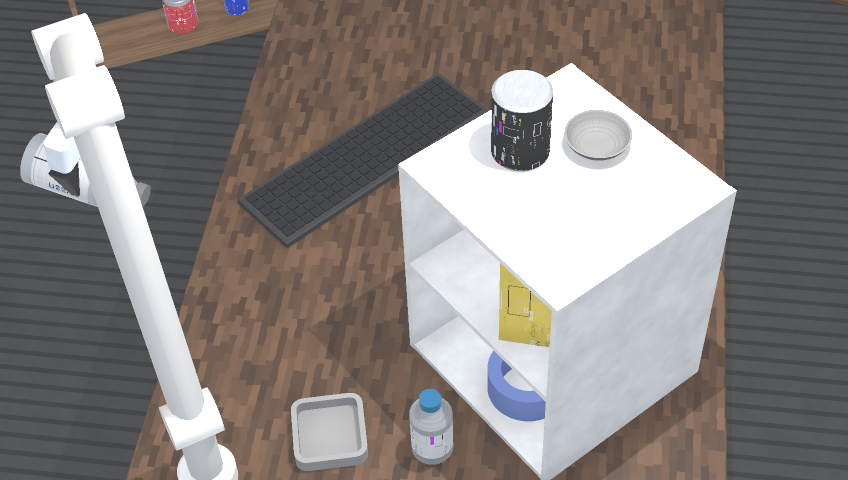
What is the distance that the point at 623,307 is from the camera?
5.439 ft

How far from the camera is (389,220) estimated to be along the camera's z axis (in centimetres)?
216.0

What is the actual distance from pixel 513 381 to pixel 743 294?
1.030 meters

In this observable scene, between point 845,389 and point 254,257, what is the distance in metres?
1.245

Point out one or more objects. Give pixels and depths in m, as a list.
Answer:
- keyboard [358,160]: 2.224 m
- bowl [598,134]: 1.725 m

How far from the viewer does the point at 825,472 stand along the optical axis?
8.338ft

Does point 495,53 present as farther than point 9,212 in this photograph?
No

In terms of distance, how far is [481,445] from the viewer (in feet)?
6.188

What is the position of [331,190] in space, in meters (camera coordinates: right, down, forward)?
(-0.149, -0.080, 2.183)

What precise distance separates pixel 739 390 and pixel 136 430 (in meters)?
1.183

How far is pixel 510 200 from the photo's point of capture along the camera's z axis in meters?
1.662

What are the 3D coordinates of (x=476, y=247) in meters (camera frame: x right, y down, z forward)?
(0.072, 0.010, 1.861)

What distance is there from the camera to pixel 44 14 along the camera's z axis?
136.60 inches

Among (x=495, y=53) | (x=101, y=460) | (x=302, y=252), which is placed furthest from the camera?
(x=101, y=460)

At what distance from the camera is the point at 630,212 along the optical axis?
1.643m

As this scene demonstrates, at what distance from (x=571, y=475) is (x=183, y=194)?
4.829 ft

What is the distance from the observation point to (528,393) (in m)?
1.871

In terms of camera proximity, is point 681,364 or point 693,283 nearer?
point 693,283
